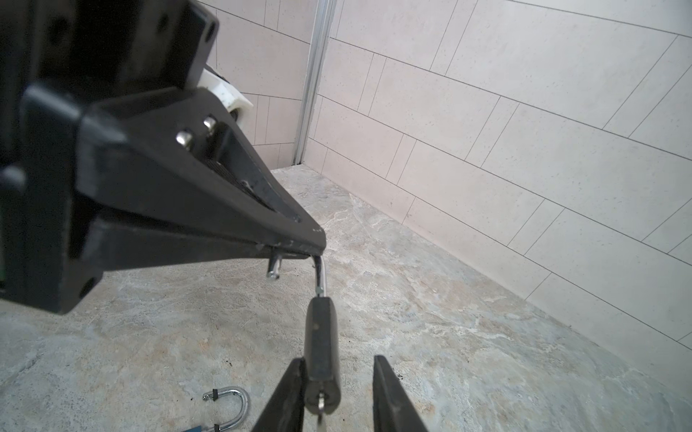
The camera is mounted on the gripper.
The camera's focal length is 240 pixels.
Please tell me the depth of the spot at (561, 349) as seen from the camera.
Somewhere near 45.6 centimeters.
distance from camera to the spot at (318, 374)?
It's 7.6 centimeters away.
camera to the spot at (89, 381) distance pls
About 22.7 centimeters from the camera.
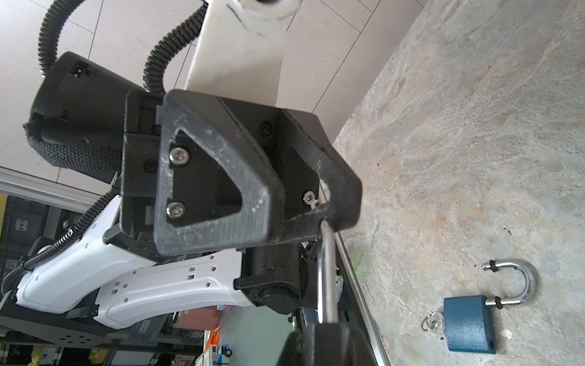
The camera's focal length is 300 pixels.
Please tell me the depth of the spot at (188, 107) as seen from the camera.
Somewhere near 11.8 centimeters.
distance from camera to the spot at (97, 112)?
It's 19.1 centimeters away.
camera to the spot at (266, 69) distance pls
About 15.3 centimeters from the camera.
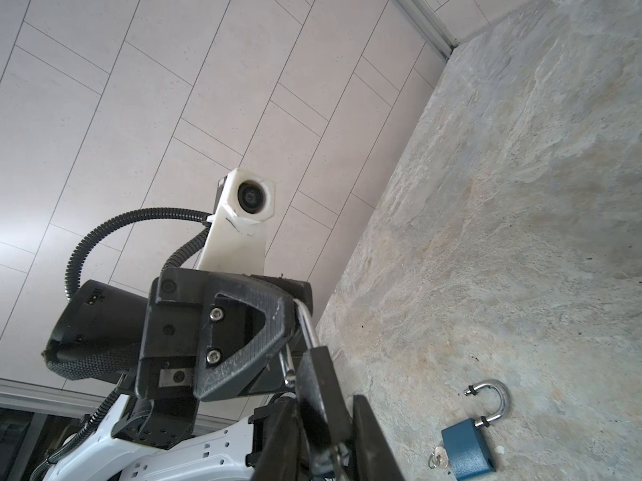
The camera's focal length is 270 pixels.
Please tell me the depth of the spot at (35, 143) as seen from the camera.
Somewhere near 47.4 centimeters.
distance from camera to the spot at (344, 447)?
It's 6.6 centimeters away.
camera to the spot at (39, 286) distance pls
About 50.1 centimeters from the camera.
